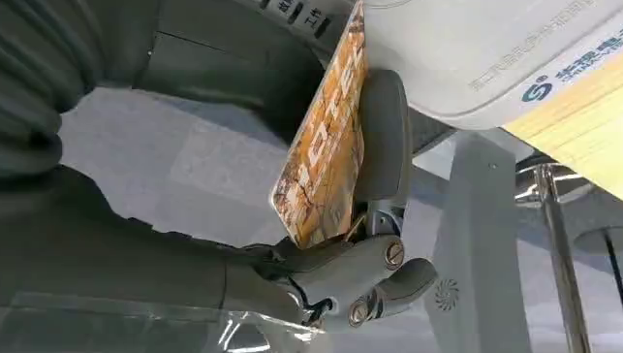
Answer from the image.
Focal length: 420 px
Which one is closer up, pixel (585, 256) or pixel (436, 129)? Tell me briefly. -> Pixel (436, 129), by the look of it.
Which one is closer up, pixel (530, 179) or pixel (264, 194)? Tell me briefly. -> Pixel (530, 179), by the look of it.
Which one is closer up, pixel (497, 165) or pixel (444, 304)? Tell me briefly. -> Pixel (444, 304), by the look of it.
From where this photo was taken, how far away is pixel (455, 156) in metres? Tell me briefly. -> 1.32 m, roughly.
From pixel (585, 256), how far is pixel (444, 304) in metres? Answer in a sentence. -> It comes to 1.45 m.
